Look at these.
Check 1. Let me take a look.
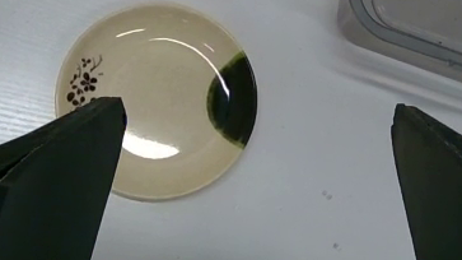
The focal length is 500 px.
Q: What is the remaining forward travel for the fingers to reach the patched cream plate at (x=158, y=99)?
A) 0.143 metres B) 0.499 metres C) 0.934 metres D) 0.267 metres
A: A
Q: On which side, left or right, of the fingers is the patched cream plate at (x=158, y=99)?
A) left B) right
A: A
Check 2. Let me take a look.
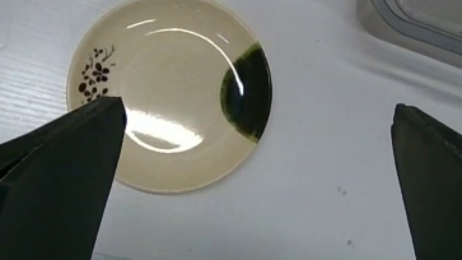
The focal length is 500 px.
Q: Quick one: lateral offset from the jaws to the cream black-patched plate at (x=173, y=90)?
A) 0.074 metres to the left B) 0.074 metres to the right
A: A
